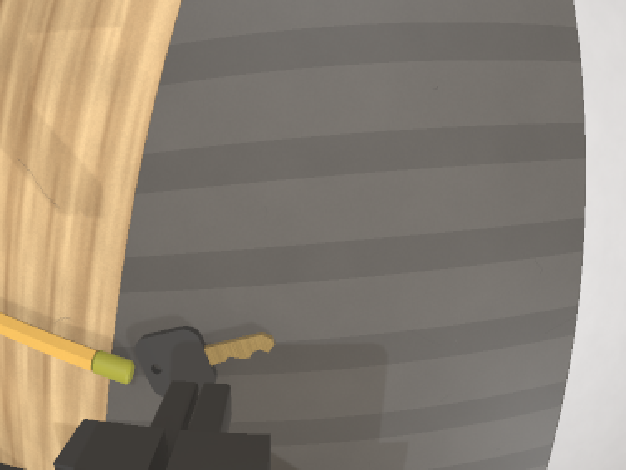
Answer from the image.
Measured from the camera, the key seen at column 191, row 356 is 144 mm away.
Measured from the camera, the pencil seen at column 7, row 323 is 137 mm away.
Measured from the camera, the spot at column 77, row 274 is 140 mm away.
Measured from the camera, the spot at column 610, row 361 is 844 mm away.
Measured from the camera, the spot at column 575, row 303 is 146 mm away.
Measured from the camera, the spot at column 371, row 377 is 151 mm away.
